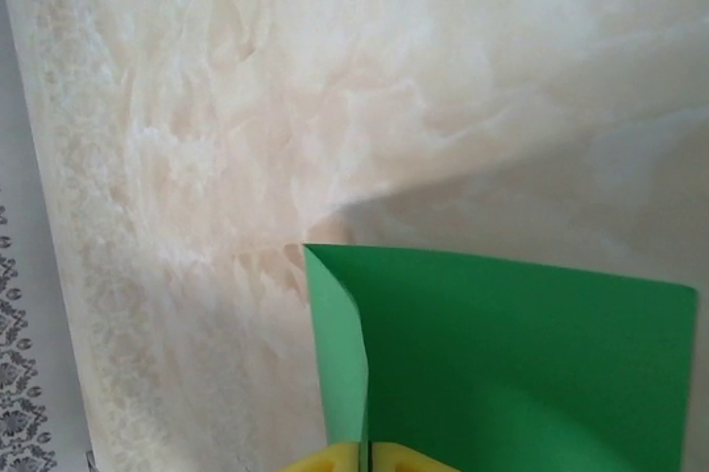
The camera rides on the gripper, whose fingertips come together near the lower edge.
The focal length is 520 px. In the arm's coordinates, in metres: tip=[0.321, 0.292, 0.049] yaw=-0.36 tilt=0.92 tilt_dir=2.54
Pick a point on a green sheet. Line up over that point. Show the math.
Green sheet: pixel (538, 377)
Going straight down, the gripper lands at: (492, 408)
Offset right in the picture ≈ 0.010 m
Offset up in the picture ≈ 0.011 m
Picture right, in the arm's axes = (cos(yaw), sin(yaw)) = (cos(-0.36), sin(-0.36)) = (0.936, -0.352)
Picture up, in the arm's axes = (-sin(yaw), cos(yaw)) = (0.352, 0.936)
Move = offset right · picture right + offset up · picture up = 0.010 · (0.936, -0.352) + 0.011 · (0.352, 0.936) = (0.013, 0.007) m
Goal = tip + move = (0.321, 0.292) + (0.013, 0.007) = (0.334, 0.299) m
Distance to move = √(0.013² + 0.007²) = 0.015 m
Lined up before moving (within 0.02 m)? 0.015 < 0.02, so yes
